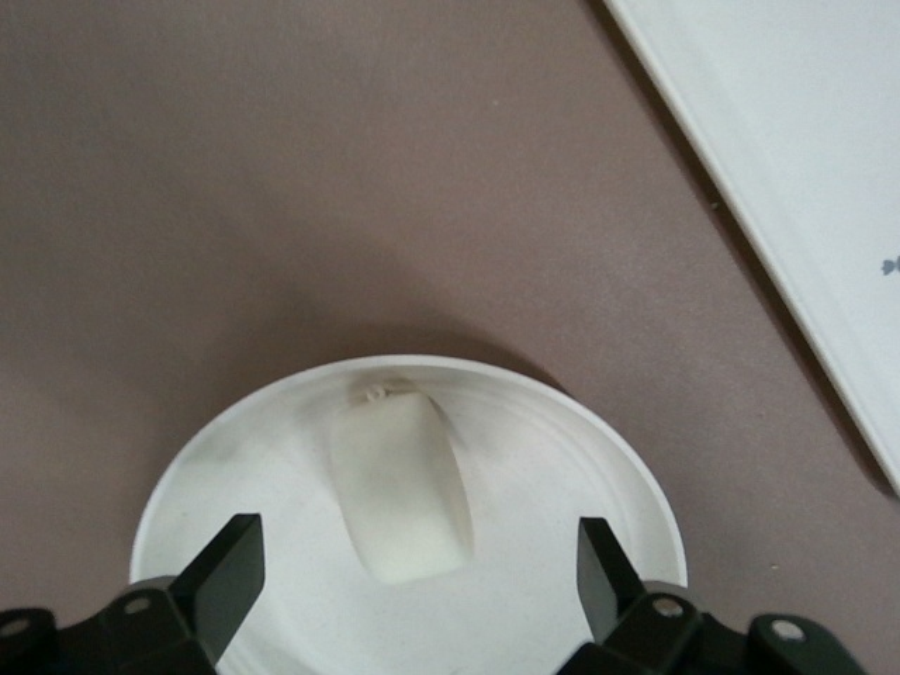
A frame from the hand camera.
length the bun please
A. 7 cm
B. 3 cm
C. 5 cm
D. 2 cm
Answer: A
Ignore everything else; how wide is the bun (centimetres)? A rough figure will do.
Answer: 4 cm.
